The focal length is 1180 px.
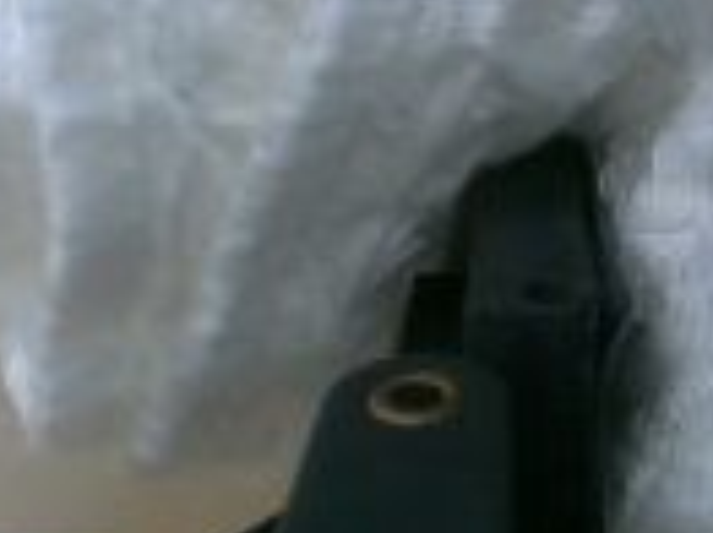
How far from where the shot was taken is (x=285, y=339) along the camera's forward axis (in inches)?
3.68

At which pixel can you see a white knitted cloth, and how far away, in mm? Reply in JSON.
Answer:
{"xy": [372, 73], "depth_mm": 82}

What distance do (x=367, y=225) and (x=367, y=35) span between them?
0.015 m

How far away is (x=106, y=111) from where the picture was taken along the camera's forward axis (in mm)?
88

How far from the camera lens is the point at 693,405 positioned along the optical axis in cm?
8.0

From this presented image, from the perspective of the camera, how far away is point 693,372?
81 mm

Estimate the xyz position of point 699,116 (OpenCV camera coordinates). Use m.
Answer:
(0.026, -0.011, 0.088)

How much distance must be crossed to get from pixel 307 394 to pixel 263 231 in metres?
0.016

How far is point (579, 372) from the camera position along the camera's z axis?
7.7 cm

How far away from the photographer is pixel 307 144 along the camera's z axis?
84 mm

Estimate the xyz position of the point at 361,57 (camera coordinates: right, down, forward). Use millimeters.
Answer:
(0, -14, 81)

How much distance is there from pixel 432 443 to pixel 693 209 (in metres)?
0.031

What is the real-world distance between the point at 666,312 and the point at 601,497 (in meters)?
0.014

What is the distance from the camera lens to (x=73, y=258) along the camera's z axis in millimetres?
93

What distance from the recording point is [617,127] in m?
0.091
